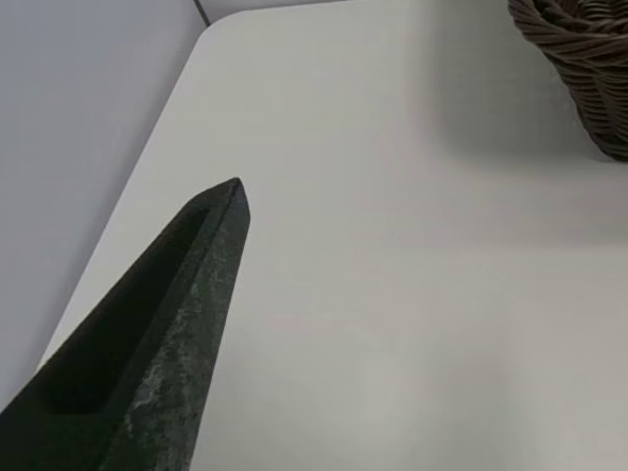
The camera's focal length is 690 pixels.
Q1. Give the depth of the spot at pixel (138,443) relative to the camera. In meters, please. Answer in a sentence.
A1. The camera's distance to the spot at pixel (138,443) comes out to 0.079 meters.

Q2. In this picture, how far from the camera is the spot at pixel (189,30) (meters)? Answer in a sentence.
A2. The camera sees the spot at pixel (189,30) at a depth of 0.480 meters.

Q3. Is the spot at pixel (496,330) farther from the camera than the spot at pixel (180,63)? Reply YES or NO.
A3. NO

